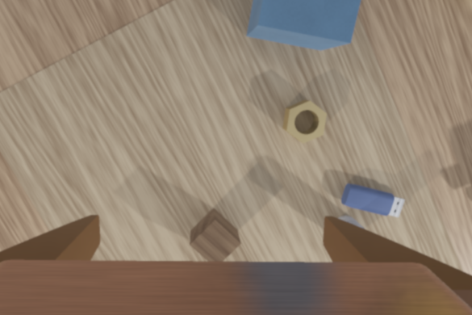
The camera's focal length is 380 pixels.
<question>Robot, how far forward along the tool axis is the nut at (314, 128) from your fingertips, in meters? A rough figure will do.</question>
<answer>Approximately 0.11 m.</answer>
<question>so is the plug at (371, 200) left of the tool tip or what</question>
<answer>No.</answer>
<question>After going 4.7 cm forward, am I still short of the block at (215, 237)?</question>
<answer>Yes.</answer>
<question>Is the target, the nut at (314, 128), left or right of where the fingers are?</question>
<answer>Right.</answer>
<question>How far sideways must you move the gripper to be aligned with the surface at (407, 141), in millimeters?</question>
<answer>Right by 144 mm.</answer>
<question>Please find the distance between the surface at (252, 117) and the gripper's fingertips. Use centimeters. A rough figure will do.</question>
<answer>Approximately 12 cm.</answer>
